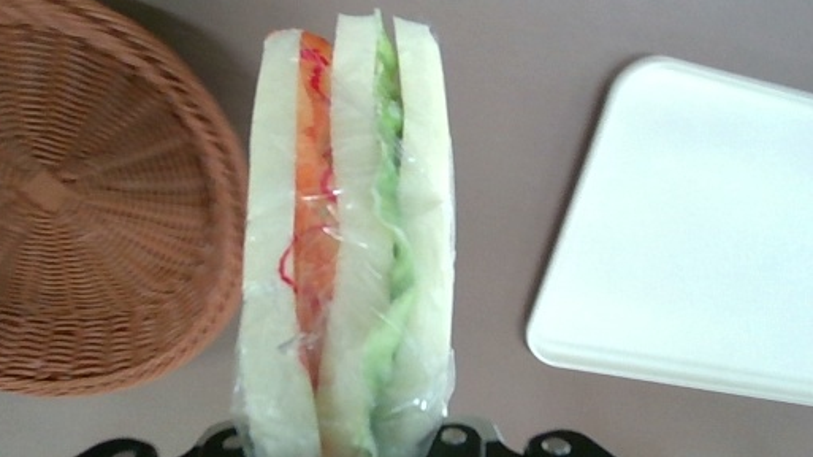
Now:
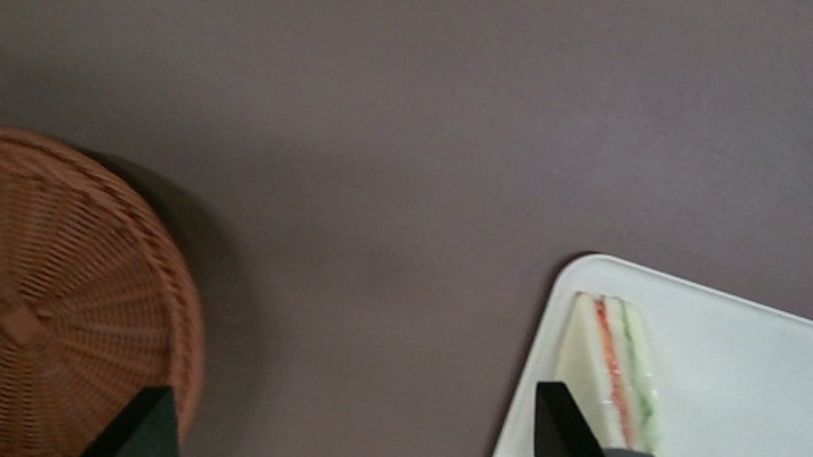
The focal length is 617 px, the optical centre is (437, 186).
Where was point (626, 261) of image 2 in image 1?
[684, 63]
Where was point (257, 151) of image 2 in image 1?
out of view
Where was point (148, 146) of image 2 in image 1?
out of view
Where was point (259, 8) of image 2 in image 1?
out of view
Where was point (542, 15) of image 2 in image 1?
out of view
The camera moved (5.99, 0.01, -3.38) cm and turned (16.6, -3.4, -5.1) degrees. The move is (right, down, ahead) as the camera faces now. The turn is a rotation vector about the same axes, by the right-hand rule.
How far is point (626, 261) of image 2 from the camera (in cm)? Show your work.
In image 1: (684, 63)
Lens distortion: small
With the camera's turn undone = (684, 63) rotated by (-16.6, 3.4, 5.1) degrees = (727, 267)
Shift in x = 727 - 626 = 101 px
Pixels from centre = 727 - 437 = 290 px
Depth = (focal length * move right - pixels from centre * move ahead) / shift = (617 * 5.99 - 290 * (-3.38)) / 101 = (3695.83 - (-980.2)) / 101 = 4676.03 / 101 = 46.3 cm
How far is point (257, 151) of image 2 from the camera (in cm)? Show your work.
In image 1: out of view, so can't triangulate
Depth by eye ≈ 45.8 cm
